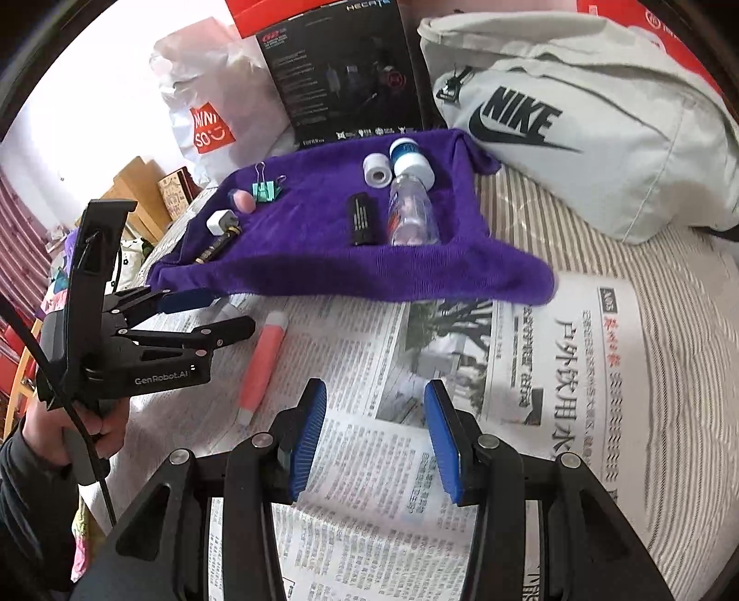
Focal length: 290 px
[request] Range to pixel (459, 536) (inches)? Tell me briefly.
[reply] 4.1 inches.
[request] Pixel (467, 258) vs pixel (549, 525): how much deeper into the scene is the first (inches)? Tell me briefly.
[reply] Estimated 4.6 inches.
[request] What distance is pixel (261, 284) from the camera at (inches)? Answer in a sentence.
[reply] The camera is 8.9 inches from pixel (261, 284).
[request] Report the point-to-point distance between pixel (261, 284) and pixel (347, 485). In inches, please. Tell me briefly.
[reply] roughly 6.7 inches
